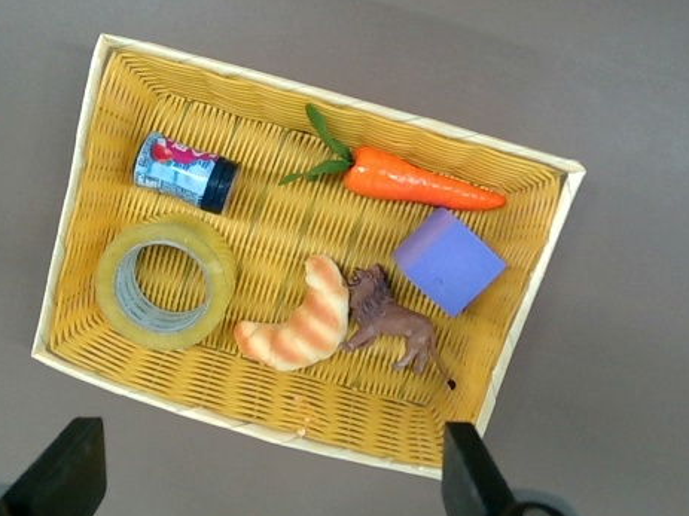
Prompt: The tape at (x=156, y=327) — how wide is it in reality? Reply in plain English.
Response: Maybe 11.6 centimetres.

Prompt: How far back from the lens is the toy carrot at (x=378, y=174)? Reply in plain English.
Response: Somewhere near 47.8 centimetres.

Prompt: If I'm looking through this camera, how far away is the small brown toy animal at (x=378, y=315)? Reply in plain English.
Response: 50.2 centimetres from the camera.

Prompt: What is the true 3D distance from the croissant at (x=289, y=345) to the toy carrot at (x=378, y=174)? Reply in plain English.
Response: About 16.8 centimetres apart.

